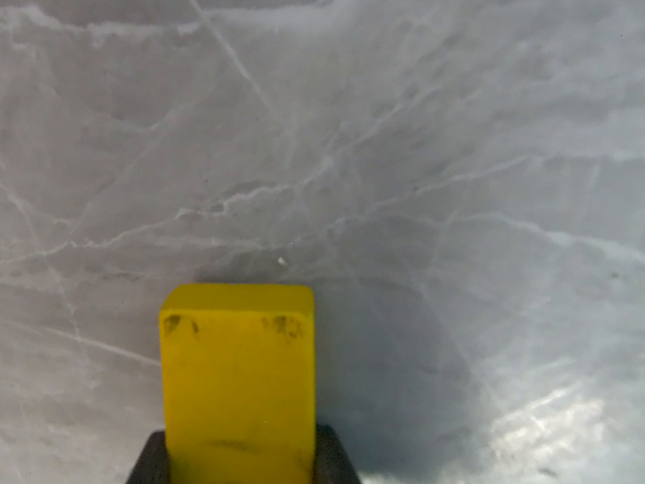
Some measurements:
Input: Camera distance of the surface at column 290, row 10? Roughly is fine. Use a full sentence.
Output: The camera is separated from the surface at column 290, row 10 by 8 cm.
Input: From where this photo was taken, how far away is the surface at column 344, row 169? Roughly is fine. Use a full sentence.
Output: The surface at column 344, row 169 has a depth from the camera of 9 cm.
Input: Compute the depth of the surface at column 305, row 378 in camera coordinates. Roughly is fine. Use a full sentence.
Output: The range from the camera to the surface at column 305, row 378 is 8 cm.
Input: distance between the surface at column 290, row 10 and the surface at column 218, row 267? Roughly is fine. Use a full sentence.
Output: The actual distance between the surface at column 290, row 10 and the surface at column 218, row 267 is close to 5 cm.
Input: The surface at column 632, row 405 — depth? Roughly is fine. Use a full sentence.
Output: The distance between the camera and the surface at column 632, row 405 comes out to 9 cm.
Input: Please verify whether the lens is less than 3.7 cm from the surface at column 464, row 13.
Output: no
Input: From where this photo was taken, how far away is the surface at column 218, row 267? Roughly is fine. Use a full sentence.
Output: The surface at column 218, row 267 lies at roughly 10 cm from the camera.
